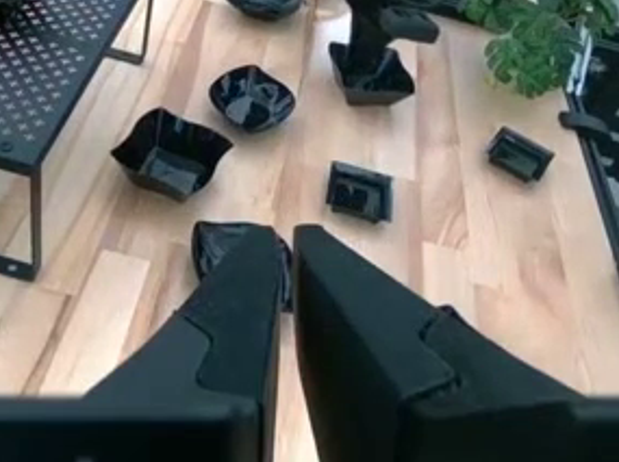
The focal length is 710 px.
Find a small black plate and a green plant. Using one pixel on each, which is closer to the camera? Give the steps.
Small black plate: at (172, 148), depth ~ 64.0 cm
Green plant: at (539, 27), depth ~ 80.9 cm
Comparison: 64.0 < 80.9
Answer: small black plate
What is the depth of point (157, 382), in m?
0.060
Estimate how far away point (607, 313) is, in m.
0.622
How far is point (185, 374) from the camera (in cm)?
6.2
